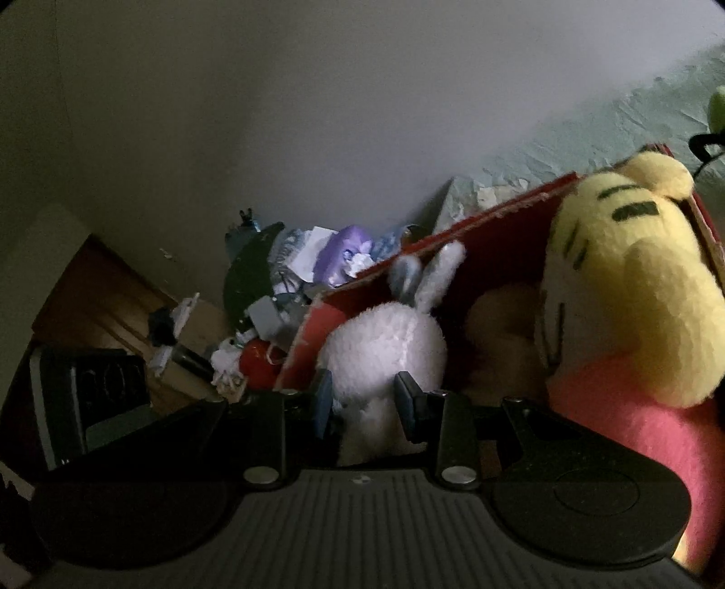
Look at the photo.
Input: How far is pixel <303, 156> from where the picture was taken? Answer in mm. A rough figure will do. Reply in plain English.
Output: Judging by eye, pixel <303, 156> is 707 mm from the camera.
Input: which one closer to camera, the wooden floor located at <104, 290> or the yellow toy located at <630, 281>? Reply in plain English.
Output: Of the two, the wooden floor located at <104, 290> and the yellow toy located at <630, 281>, the one nearest the camera is the yellow toy.
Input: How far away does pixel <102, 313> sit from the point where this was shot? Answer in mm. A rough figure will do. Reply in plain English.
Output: The z-distance from the camera to pixel <102, 313> is 1863 mm.
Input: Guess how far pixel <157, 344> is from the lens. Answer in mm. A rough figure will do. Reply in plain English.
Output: The depth of pixel <157, 344> is 1113 mm.
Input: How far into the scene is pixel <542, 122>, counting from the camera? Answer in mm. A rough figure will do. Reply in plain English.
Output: The estimated depth of pixel <542, 122> from the camera is 436 mm.
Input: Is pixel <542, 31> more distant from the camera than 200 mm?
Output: yes
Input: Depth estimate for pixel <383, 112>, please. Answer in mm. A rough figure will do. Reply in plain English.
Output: Along the camera's viewing axis, pixel <383, 112> is 549 mm out.
